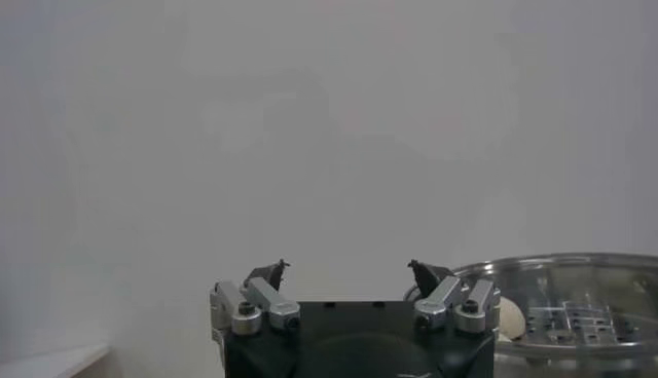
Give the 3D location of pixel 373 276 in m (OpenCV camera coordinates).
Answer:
(0.082, 0.164, 0.643)

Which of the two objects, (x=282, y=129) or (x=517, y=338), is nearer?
(x=517, y=338)

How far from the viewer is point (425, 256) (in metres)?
0.64

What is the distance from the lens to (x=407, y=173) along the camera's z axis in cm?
63.0

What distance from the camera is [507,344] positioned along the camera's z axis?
0.797ft

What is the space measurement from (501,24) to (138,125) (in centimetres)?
69.7

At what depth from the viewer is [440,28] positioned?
617 millimetres

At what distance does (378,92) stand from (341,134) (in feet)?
0.33

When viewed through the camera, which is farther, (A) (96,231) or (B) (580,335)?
(A) (96,231)

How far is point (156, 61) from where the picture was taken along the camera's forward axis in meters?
0.62

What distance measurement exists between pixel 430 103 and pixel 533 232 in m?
0.31

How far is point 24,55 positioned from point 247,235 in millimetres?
520

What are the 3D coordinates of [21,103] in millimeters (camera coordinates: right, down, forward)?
(-571, -161, 617)

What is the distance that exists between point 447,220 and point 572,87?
339 millimetres

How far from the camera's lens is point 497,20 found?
617 millimetres

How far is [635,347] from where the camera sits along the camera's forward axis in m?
0.21

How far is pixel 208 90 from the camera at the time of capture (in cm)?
62.0

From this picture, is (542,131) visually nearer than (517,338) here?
No

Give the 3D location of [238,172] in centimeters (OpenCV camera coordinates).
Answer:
(-17.3, -3.4, 63.1)

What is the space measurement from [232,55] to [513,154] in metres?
0.55

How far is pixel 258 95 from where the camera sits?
621 mm
